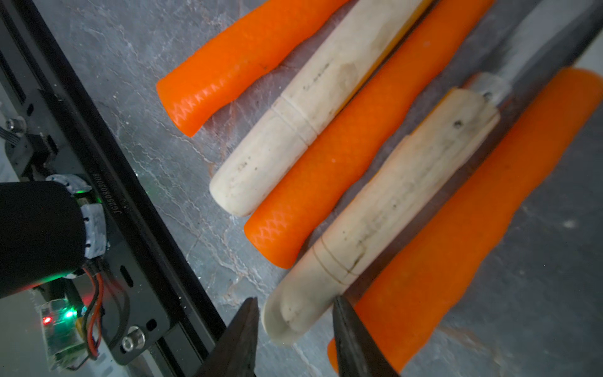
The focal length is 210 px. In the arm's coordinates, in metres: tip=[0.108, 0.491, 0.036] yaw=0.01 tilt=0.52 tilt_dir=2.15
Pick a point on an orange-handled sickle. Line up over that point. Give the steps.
Orange-handled sickle: pixel (338, 157)
Spot straight below the gripper: (297, 308)
Offset right in the image ≈ 0.018 m
Offset up in the image ≈ 0.063 m
Image right, in the arm's axes = (cos(yaw), sin(yaw)) = (cos(0.01), sin(0.01)) = (1.000, 0.010)
Image up, in the arm's axes = (-sin(yaw), cos(yaw)) = (-0.010, 1.000)
Move = offset right × image right + offset up × image up = 0.018 × (1.000, 0.010) + 0.063 × (-0.010, 1.000) = (0.017, 0.063) m
Goal = tip + move = (0.108, 0.491) + (0.017, 0.063) = (0.125, 0.554) m
Length of the move = √(0.017² + 0.063²) = 0.065 m
Lined up before the move (within 0.02 m)? 0.065 ≥ 0.02, so no
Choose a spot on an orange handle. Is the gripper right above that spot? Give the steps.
Orange handle: pixel (246, 51)
Spot straight below the gripper: (297, 308)
Offset right in the image ≈ -0.026 m
Offset up in the image ≈ 0.110 m
Image right, in the arm's axes = (cos(yaw), sin(yaw)) = (cos(0.01), sin(0.01)) = (1.000, 0.010)
Image up, in the arm's axes = (-sin(yaw), cos(yaw)) = (-0.010, 1.000)
Move = offset right × image right + offset up × image up = -0.026 × (1.000, 0.010) + 0.110 × (-0.010, 1.000) = (-0.027, 0.110) m
Goal = tip + move = (0.108, 0.491) + (-0.027, 0.110) = (0.081, 0.601) m
Length of the move = √((-0.027)² + 0.110²) = 0.113 m
Lined up (within 0.02 m)? 0.113 ≥ 0.02, so no
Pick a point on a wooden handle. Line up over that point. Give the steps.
Wooden handle: pixel (428, 156)
Spot straight below the gripper: (297, 308)
Offset right in the image ≈ 0.051 m
Offset up in the image ≈ 0.061 m
Image right, in the arm's axes = (cos(yaw), sin(yaw)) = (cos(0.01), sin(0.01)) = (1.000, 0.010)
Image up, in the arm's axes = (-sin(yaw), cos(yaw)) = (-0.010, 1.000)
Move = offset right × image right + offset up × image up = 0.051 × (1.000, 0.010) + 0.061 × (-0.010, 1.000) = (0.050, 0.062) m
Goal = tip + move = (0.108, 0.491) + (0.050, 0.062) = (0.158, 0.553) m
Length of the move = √(0.050² + 0.062²) = 0.080 m
Lined up before the move (within 0.02 m)? 0.080 ≥ 0.02, so no
